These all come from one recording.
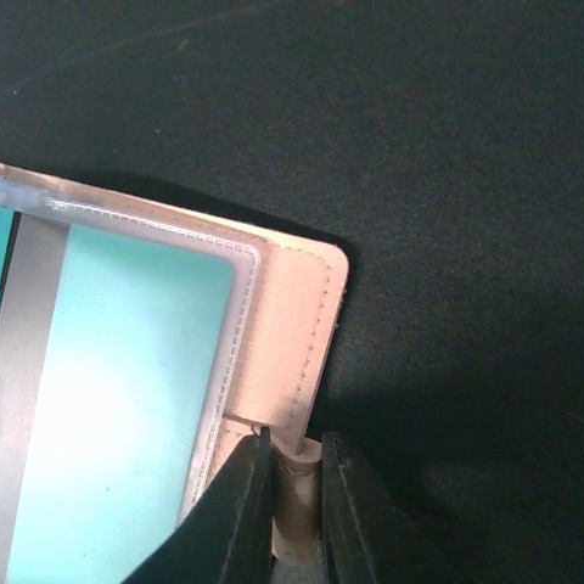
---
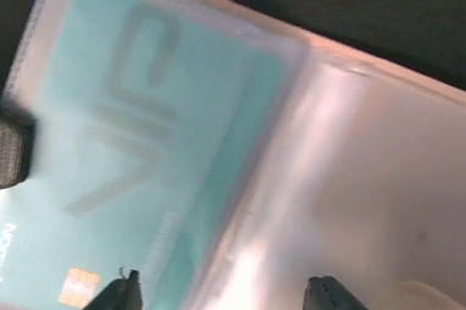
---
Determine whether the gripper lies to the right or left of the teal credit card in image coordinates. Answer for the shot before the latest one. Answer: right
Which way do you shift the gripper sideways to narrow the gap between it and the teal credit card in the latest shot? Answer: left
